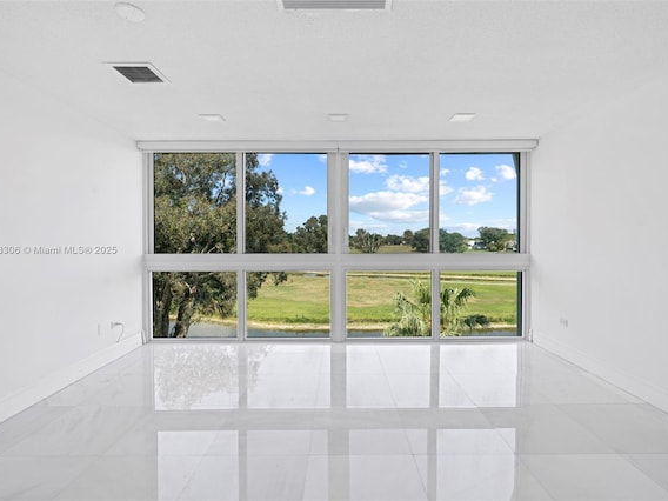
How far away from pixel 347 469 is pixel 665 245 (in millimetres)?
3064

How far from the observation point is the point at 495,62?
3.31 meters

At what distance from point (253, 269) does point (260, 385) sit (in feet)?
7.14

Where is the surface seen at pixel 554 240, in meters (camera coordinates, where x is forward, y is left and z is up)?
(5.45, -2.73, 0.12)

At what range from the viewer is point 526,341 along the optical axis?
6.11 m

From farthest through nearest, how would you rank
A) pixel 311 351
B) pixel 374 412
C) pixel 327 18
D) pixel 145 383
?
pixel 311 351, pixel 145 383, pixel 374 412, pixel 327 18

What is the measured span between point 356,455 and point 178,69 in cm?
310

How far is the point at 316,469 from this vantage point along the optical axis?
8.79 feet

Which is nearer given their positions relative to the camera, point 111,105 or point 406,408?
point 406,408

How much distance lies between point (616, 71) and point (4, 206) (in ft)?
16.2

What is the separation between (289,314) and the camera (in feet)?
20.7

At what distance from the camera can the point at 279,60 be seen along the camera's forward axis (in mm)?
3291

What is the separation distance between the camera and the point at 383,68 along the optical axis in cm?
342

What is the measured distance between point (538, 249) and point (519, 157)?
1.36 metres

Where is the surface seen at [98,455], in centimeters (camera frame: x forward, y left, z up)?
(289, 152, -132)

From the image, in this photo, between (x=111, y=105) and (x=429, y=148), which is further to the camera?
(x=429, y=148)

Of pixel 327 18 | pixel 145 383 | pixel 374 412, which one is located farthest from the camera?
pixel 145 383

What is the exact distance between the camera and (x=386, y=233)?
20.4ft

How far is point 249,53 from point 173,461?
277 centimetres

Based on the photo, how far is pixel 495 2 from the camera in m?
2.51

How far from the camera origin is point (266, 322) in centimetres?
630

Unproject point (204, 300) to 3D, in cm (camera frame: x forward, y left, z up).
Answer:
(629, 182, -70)

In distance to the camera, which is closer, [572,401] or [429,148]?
[572,401]
